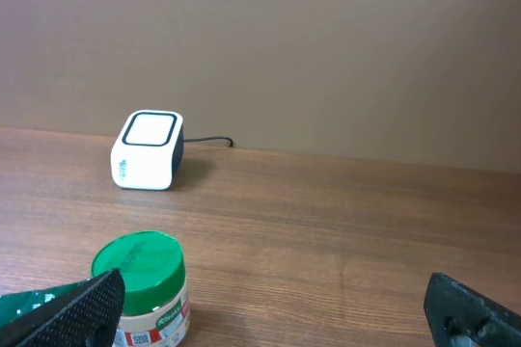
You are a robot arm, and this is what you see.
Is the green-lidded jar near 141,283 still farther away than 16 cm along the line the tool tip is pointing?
No.
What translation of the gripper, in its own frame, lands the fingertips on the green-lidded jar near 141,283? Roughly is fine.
Move the gripper 9 cm to the left, 9 cm down and 9 cm forward.
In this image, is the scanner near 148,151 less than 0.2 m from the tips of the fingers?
No.
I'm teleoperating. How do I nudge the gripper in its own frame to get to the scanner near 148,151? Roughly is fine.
The TCP reaches the scanner near 148,151 after a tool-frame translation of 19 cm to the left, 9 cm down and 35 cm forward.
